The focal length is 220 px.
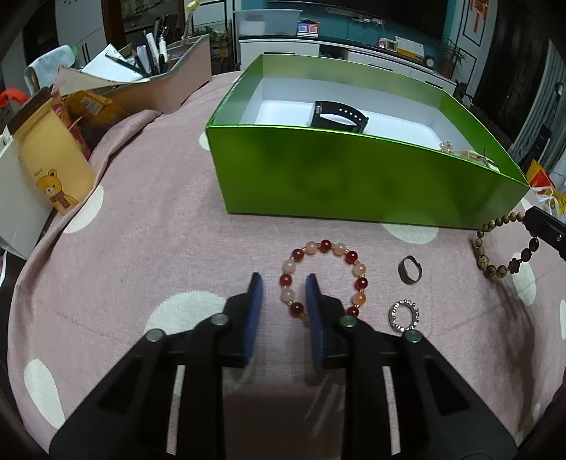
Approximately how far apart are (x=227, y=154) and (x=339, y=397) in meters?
0.150

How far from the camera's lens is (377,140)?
0.098 m

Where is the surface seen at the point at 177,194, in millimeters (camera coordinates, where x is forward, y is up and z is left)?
(170, 25, 91)

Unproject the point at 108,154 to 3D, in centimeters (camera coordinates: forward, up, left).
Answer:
(18.9, 8.3, 21.0)

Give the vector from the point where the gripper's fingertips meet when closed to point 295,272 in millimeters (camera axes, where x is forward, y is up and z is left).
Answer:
(4, 4, -8)

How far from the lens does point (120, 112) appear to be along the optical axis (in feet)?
0.745

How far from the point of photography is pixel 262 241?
0.482 ft

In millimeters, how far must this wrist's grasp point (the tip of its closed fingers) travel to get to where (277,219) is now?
47

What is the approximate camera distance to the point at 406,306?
0.120 metres

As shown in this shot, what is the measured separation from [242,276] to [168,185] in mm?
114

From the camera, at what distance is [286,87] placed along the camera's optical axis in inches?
9.92

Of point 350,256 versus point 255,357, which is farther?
point 350,256

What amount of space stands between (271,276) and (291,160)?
0.070 m

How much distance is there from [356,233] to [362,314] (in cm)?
6.0

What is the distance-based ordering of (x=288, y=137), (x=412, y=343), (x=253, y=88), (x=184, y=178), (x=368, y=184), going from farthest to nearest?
(x=253, y=88), (x=184, y=178), (x=368, y=184), (x=288, y=137), (x=412, y=343)

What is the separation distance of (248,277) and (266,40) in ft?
5.673

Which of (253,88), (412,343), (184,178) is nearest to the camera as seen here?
(412,343)

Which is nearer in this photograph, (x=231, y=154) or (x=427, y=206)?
(x=231, y=154)

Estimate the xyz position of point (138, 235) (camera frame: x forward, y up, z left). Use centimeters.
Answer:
(14.5, -0.9, 11.4)

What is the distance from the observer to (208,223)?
0.154 m

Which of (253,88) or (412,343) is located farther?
(253,88)

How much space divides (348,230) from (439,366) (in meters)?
0.115

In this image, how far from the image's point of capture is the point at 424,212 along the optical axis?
5.60 inches

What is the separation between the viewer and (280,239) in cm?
14.8

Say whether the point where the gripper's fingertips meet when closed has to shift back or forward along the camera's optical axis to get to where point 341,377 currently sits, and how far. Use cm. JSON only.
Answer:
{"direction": "back", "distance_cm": 3.4}

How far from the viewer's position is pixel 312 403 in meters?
0.088

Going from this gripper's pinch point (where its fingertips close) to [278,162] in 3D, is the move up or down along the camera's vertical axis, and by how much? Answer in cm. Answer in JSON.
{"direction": "up", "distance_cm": 6.9}
